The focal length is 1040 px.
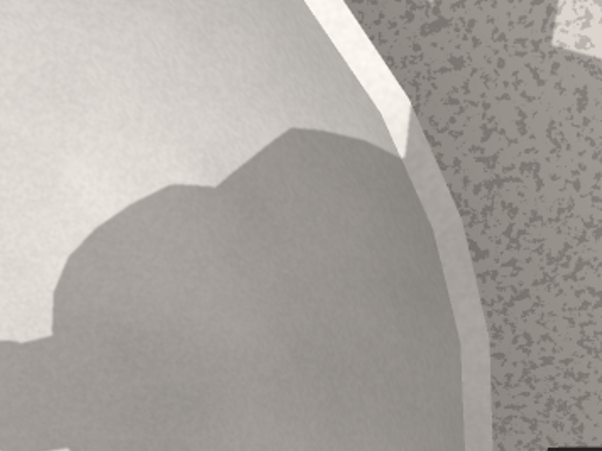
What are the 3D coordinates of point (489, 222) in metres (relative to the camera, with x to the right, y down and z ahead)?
(0.025, 0.000, 0.138)

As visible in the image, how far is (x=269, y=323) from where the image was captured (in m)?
0.138

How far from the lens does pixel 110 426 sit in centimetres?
15.0

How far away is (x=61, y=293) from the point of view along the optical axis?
144 millimetres

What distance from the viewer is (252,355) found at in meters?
0.141

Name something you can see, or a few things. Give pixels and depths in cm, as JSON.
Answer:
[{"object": "bowl", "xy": [131, 267], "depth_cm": 14.1}]

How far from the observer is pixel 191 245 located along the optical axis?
13.9 cm

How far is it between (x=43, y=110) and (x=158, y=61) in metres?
0.019

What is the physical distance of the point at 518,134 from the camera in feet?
0.439

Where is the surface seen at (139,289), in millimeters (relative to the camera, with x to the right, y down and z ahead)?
(-22, 9, 142)

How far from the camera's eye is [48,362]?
0.148 m

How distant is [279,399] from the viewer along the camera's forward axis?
0.140 metres
